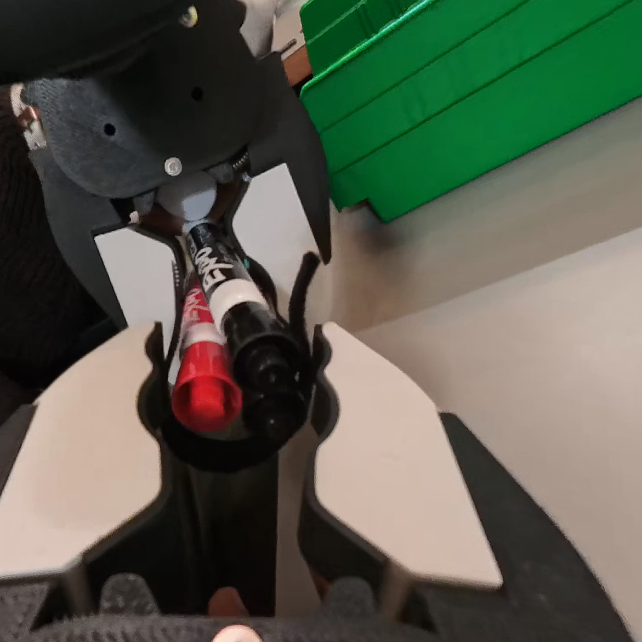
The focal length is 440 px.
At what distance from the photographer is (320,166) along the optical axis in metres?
0.163

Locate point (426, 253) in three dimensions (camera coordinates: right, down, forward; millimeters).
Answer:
(55, -36, 267)

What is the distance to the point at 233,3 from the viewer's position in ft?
0.451

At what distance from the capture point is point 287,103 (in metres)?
0.154

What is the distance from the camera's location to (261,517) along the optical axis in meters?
0.226

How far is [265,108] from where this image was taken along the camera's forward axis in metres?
0.153

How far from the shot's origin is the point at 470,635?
0.058 m

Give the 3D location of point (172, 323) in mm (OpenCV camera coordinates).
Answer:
(-59, 1, 165)

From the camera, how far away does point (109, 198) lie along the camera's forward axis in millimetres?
148

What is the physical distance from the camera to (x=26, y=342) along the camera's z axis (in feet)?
0.981

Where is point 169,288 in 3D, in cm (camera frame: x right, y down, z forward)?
(-5.9, -1.2, 16.2)

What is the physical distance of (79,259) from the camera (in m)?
0.151
